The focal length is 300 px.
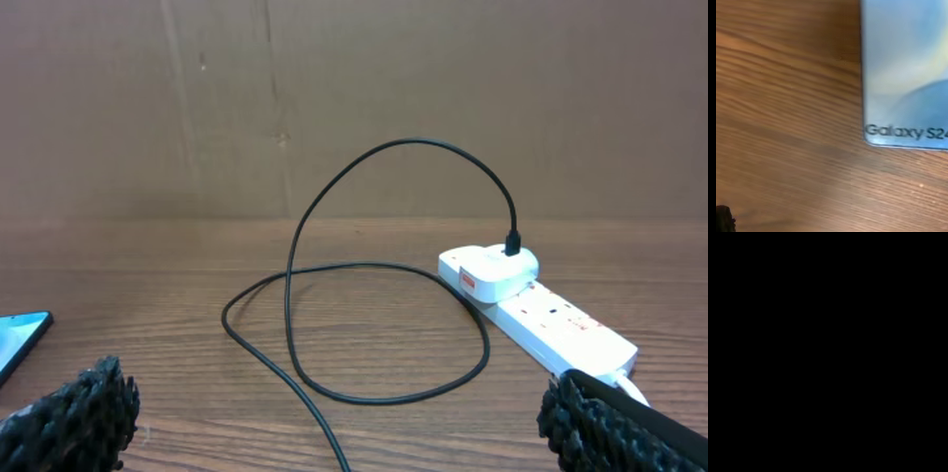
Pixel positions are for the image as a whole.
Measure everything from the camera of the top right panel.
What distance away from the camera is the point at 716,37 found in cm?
24.5

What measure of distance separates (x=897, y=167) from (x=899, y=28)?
0.113m

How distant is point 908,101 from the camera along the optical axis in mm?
212

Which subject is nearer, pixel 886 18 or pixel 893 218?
pixel 886 18

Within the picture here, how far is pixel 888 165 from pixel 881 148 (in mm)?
17

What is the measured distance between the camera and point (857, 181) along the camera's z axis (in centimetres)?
26.2

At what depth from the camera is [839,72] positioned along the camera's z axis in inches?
8.96

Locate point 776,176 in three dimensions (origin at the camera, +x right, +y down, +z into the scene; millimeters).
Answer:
(-48, 54, 283)

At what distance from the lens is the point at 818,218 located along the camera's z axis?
29.0 cm

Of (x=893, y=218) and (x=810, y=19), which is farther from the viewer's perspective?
(x=893, y=218)

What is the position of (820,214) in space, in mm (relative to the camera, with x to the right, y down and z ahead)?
(-10, 92, 287)

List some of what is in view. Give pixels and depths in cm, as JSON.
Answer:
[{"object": "phone", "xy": [923, 40], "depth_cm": 19.2}]

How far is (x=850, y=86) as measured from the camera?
23.0cm

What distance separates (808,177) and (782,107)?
6.7 centimetres

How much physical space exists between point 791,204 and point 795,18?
0.167 m

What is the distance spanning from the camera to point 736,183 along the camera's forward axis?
0.299 metres

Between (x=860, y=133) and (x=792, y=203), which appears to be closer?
(x=860, y=133)

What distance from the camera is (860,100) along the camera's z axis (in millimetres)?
232
